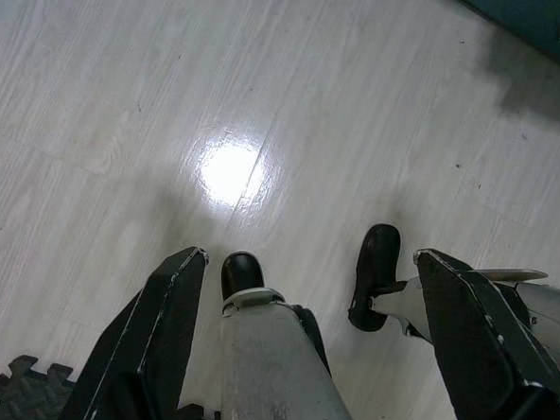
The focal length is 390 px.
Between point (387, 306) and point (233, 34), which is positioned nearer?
point (387, 306)

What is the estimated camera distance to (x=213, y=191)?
2.003 feet

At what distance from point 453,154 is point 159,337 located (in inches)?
27.24

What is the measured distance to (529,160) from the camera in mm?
696

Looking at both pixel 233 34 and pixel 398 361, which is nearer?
pixel 233 34

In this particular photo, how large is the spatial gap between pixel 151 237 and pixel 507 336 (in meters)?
0.579

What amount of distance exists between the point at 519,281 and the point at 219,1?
562 mm

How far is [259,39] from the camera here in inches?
24.09

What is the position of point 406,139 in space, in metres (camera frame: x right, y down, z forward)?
(0.216, -0.121, 0.655)

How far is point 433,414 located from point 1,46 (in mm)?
905

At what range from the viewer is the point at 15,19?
55.9 centimetres

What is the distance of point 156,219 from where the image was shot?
59.9cm

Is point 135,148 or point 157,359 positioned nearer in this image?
point 157,359

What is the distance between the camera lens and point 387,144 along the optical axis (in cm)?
65.1

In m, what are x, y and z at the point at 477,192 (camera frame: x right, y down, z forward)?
(0.353, -0.031, 0.681)

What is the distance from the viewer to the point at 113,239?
59.0 centimetres

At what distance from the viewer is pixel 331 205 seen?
0.640 metres

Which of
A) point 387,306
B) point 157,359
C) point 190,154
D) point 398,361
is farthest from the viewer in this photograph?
point 398,361

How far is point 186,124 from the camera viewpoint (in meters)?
0.601

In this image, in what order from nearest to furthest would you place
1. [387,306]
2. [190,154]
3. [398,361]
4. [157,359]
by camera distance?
[157,359] → [387,306] → [190,154] → [398,361]

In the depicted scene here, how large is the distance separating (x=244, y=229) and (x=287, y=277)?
0.347 ft

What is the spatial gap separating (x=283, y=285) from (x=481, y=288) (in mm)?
564

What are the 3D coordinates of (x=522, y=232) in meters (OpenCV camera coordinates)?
(0.448, 0.041, 0.698)
